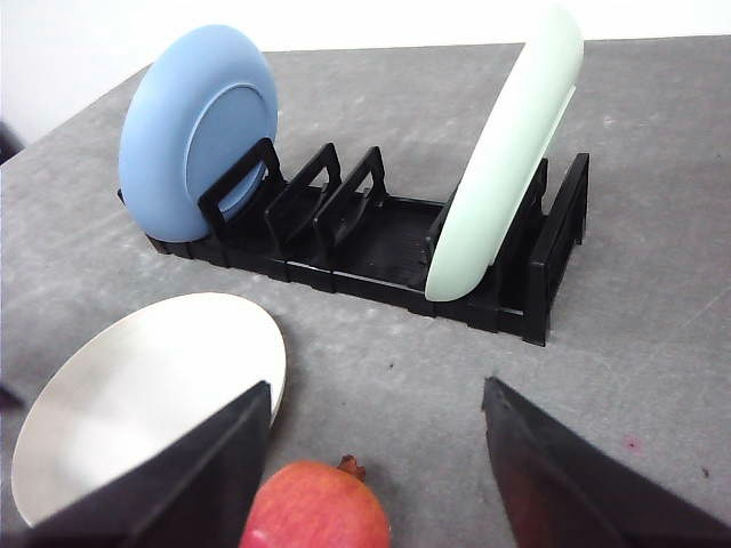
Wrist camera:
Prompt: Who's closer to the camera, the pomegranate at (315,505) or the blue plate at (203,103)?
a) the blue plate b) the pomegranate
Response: b

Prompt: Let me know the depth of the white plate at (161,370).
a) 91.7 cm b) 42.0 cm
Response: b

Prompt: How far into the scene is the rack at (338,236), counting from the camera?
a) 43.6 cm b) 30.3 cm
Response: a

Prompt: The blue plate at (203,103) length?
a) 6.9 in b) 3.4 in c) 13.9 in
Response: a

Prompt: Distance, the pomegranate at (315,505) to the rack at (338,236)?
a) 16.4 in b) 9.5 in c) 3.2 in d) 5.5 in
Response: b

